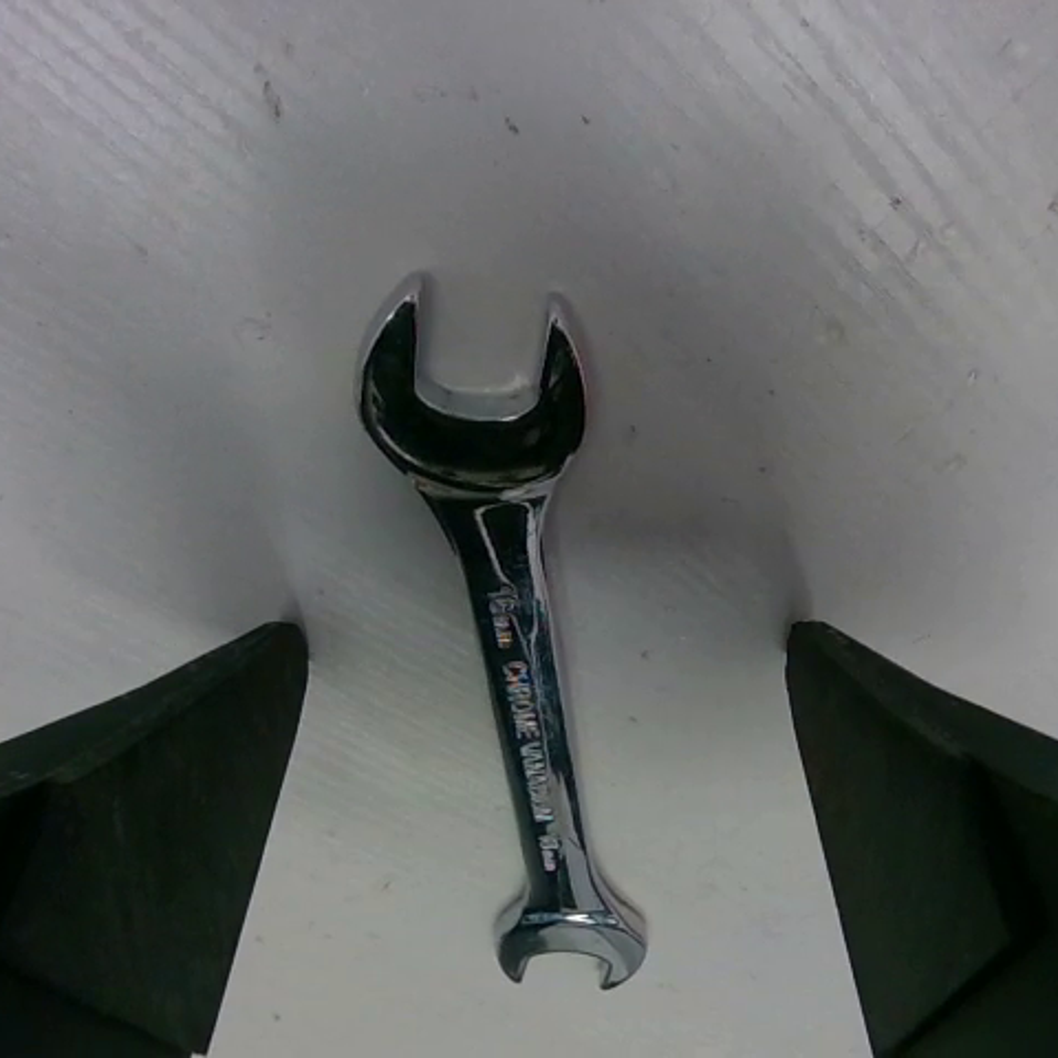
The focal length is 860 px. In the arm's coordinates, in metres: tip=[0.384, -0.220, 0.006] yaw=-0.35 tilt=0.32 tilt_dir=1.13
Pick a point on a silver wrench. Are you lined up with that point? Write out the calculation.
Silver wrench: at (516, 662)
Where the gripper would land: (542, 635)
Gap right in the image ≈ -0.004 m
Gap up in the image ≈ -0.003 m
Image right, in the arm's axes = (cos(yaw), sin(yaw)) = (cos(-0.35), sin(-0.35)) = (0.939, -0.343)
Image up, in the arm's axes = (-sin(yaw), cos(yaw)) = (0.343, 0.939)
Move = gap right · image right + gap up · image up = -0.004 · (0.939, -0.343) + (-0.003) · (0.343, 0.939) = (-0.005, -0.001) m
Target = tip + move = (0.384, -0.220) + (-0.005, -0.001) = (0.379, -0.221) m
Distance to move = √((-0.005)² + (-0.001)²) = 0.005 m
Lined up (within 0.02 m)? 0.005 < 0.02, so yes
